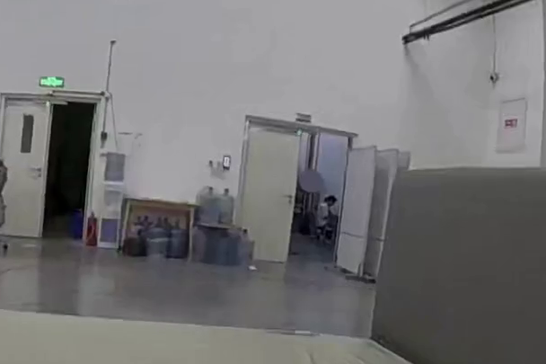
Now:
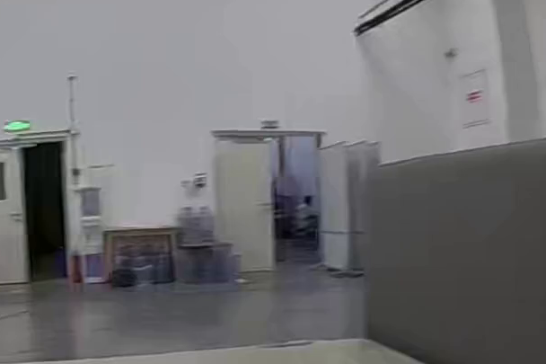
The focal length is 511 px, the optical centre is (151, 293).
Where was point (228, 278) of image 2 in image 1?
[240, 263]
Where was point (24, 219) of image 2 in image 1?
[45, 175]
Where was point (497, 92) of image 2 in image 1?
[536, 122]
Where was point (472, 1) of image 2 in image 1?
[524, 29]
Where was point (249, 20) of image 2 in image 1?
[298, 11]
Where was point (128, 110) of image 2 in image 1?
[165, 82]
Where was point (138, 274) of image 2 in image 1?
[152, 245]
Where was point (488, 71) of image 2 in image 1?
[529, 100]
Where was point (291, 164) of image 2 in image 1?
[319, 160]
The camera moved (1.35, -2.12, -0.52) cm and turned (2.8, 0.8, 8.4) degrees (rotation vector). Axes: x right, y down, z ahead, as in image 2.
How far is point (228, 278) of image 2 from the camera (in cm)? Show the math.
Same point in image 1: (240, 263)
Lens distortion: small
Corrected for the turn = (240, 263) rotated by (-2.8, -0.8, -8.4) degrees = (229, 276)
Parallax in y = 276 - 278 = -2 px, too small to triangulate
Estimated depth ≈ 674.2 cm
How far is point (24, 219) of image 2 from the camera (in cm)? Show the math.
Same point in image 1: (45, 175)
Lens distortion: small
Corrected for the turn = (45, 175) rotated by (-2.8, -0.8, -8.4) degrees = (24, 218)
Parallax in y = 218 - 219 = -1 px, too small to triangulate
Estimated depth ≈ 722.1 cm
